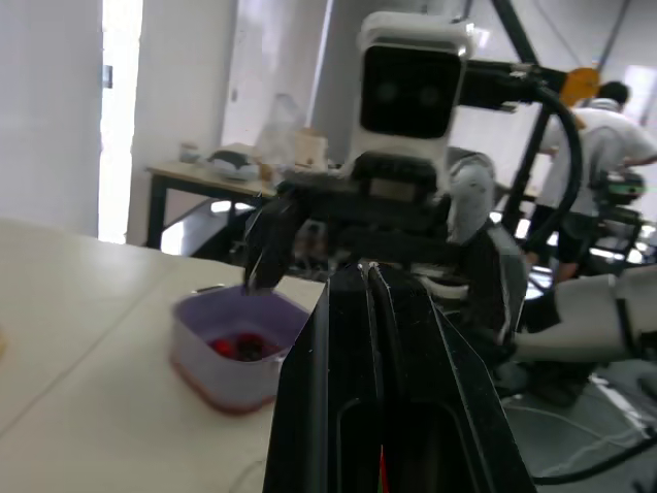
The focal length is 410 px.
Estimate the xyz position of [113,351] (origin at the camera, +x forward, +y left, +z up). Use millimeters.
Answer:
(461, 246, -120)

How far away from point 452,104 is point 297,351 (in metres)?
0.13

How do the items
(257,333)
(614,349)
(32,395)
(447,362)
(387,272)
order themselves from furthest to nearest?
(257,333) > (32,395) > (614,349) > (387,272) > (447,362)

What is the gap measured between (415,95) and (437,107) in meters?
0.01

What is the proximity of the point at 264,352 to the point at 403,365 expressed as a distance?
1.477 feet

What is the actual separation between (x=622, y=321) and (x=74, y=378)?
1.648ft

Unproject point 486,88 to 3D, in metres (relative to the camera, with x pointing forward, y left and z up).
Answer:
(0.162, -0.063, 0.064)

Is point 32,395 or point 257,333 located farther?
point 257,333

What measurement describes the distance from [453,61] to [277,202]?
88 mm

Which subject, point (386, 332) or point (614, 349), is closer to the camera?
point (386, 332)

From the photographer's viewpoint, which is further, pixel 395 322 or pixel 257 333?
pixel 257 333

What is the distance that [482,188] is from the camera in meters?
0.19

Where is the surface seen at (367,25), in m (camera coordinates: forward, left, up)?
(0.157, -0.015, 0.086)

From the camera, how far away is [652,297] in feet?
0.96

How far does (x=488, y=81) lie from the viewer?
16.1 centimetres

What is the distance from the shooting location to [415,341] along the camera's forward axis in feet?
0.21

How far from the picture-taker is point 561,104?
0.536ft

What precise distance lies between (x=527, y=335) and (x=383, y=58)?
274 mm

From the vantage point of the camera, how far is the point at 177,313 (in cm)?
44.5

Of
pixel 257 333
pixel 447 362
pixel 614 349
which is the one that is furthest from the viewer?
pixel 257 333

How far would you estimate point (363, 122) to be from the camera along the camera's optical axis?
173 millimetres

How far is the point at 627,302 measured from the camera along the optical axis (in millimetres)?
304

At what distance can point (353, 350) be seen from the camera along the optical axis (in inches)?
2.49
